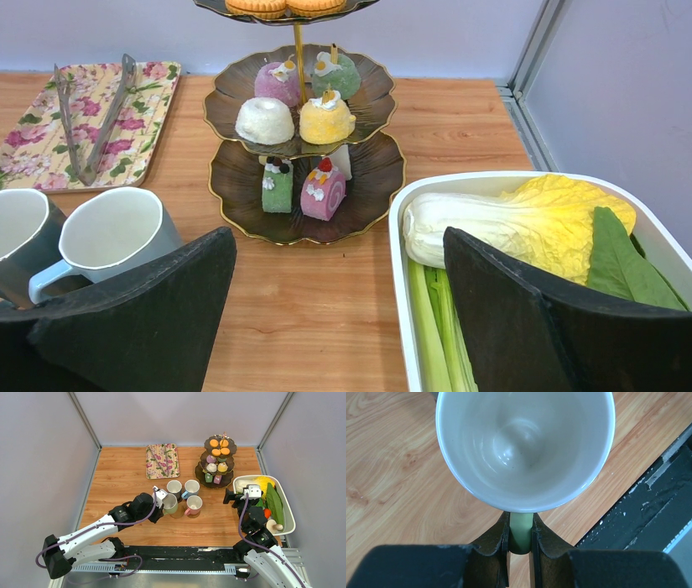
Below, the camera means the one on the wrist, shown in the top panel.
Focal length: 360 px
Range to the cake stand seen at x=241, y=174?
That's 46.7 centimeters.

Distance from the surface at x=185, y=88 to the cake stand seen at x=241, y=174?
Looks like 26.1 centimeters.

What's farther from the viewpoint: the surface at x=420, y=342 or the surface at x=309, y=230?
The surface at x=309, y=230 sits farther back.

